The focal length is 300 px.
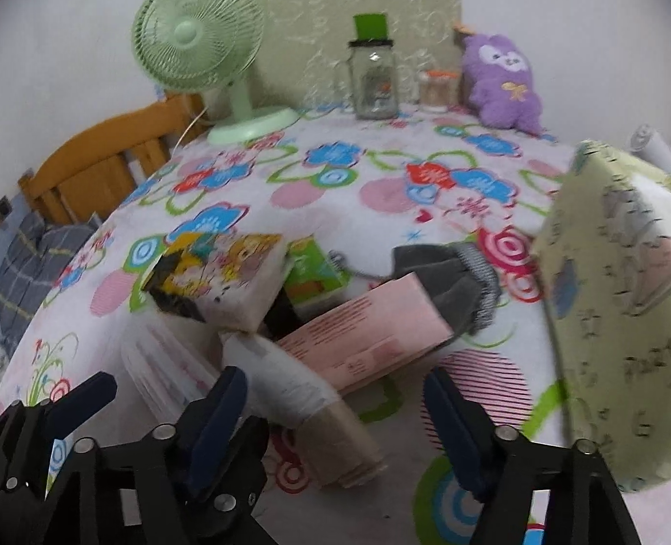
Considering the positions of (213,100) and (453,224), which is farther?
(213,100)

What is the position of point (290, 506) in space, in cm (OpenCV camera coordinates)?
(-1.9, 9.9, 9.8)

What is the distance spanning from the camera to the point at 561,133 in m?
0.494

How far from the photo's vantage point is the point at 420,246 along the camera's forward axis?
156mm

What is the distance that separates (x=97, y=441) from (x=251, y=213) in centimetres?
22.5

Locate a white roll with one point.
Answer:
(298,394)

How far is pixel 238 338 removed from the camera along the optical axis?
133 millimetres

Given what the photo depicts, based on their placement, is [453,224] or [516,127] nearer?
[453,224]

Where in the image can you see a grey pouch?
(449, 287)

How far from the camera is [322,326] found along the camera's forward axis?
143 millimetres

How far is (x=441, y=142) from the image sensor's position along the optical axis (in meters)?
0.352

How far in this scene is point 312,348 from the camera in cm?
13.8

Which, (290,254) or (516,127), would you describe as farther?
(516,127)

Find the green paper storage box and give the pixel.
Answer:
[629,326]

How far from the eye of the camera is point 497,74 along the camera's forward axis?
1.199 feet

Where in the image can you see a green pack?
(310,272)

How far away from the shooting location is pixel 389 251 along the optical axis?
0.678 feet

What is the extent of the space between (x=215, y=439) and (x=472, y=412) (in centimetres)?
7.8

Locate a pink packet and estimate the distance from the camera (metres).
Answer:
[366,341], 0.128 metres

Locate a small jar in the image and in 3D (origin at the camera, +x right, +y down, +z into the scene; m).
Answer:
(437, 89), at (0.177, -0.326, 0.435)

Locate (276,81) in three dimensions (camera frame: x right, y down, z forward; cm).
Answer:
(-12.1, -40.3, 53.0)

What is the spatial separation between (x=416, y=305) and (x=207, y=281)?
0.321 ft
